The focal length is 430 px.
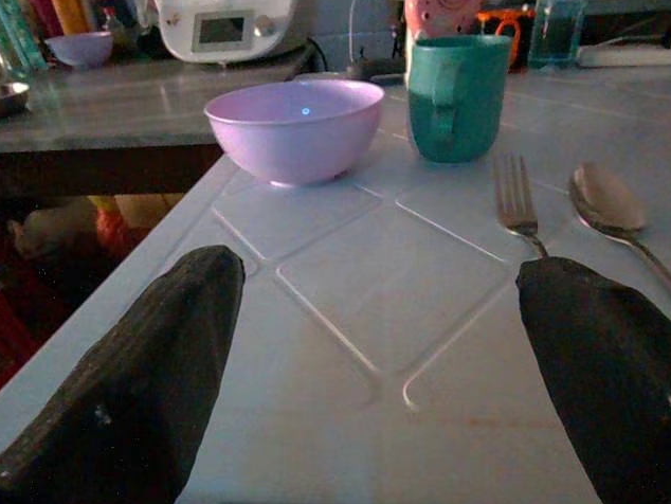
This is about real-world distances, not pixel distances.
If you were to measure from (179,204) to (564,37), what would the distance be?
607 millimetres

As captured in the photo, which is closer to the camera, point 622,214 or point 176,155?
point 622,214

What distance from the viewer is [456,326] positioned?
18.8 centimetres

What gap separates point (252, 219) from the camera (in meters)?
0.289

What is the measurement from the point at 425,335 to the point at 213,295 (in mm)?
123

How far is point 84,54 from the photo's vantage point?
0.924 meters

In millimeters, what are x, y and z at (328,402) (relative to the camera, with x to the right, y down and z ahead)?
(-3, 55, 158)

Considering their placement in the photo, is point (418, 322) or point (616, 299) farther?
point (418, 322)

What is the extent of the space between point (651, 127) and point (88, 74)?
97.1 cm

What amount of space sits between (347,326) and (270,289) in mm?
50

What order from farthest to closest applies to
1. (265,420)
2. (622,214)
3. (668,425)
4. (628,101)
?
(628,101)
(622,214)
(265,420)
(668,425)

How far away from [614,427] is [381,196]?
0.246 m

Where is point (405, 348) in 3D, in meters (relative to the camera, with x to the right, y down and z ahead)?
(0.029, 0.040, 0.179)

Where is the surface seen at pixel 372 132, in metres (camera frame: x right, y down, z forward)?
(0.027, -0.088, 0.315)

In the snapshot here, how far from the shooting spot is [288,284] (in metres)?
0.223

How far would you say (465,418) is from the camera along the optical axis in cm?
14.7

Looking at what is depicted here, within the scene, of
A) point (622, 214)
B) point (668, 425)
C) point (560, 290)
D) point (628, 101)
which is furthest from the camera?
point (628, 101)

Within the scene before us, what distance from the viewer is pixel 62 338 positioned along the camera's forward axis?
204 millimetres

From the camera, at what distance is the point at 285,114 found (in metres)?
0.393

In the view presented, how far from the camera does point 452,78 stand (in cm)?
30.0

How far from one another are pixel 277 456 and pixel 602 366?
10.5cm

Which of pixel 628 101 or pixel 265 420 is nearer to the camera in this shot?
pixel 265 420

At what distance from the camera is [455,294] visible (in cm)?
20.6
